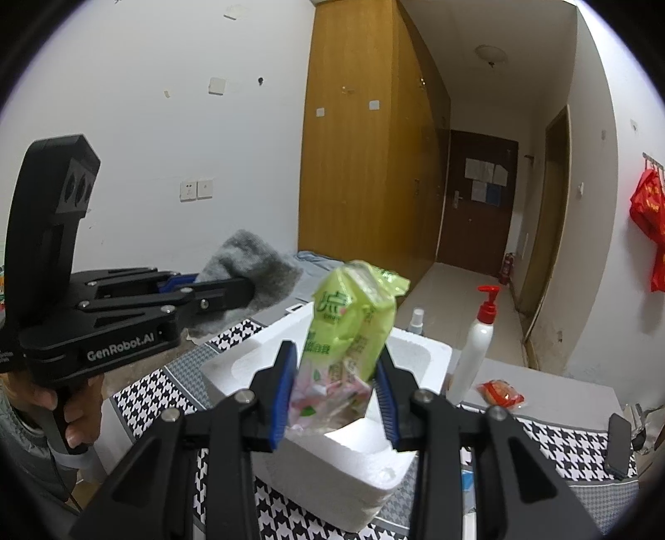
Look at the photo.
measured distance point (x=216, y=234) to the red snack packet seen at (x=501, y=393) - 127 centimetres
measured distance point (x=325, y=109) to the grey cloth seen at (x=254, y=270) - 158 centimetres
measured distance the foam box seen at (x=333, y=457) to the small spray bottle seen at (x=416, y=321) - 29 centimetres
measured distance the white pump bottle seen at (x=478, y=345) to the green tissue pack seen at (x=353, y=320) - 30 centimetres
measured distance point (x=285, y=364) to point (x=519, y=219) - 393 centimetres
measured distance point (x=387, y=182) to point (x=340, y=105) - 57 centimetres
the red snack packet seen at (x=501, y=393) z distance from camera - 33 centimetres
